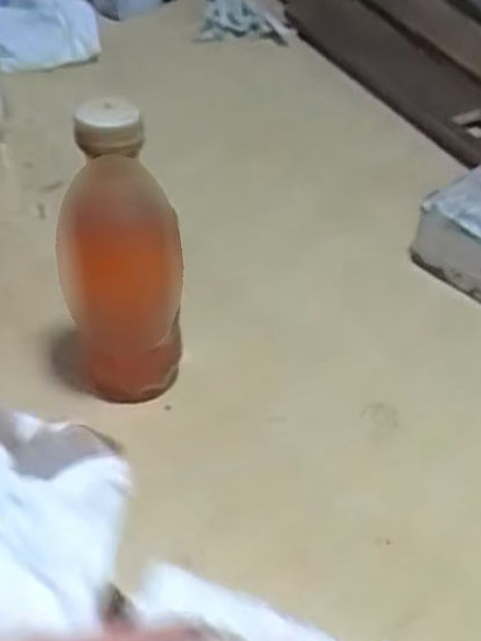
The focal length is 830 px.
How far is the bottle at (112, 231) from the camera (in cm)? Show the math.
Edges: (118, 98), (118, 402)
Real span ≈ 20.0 cm
Span in the image = 402 - 98 = 304 px
Distance = focal length * real span / span in the image = 830 * 20.0 / 304 = 54.6 cm
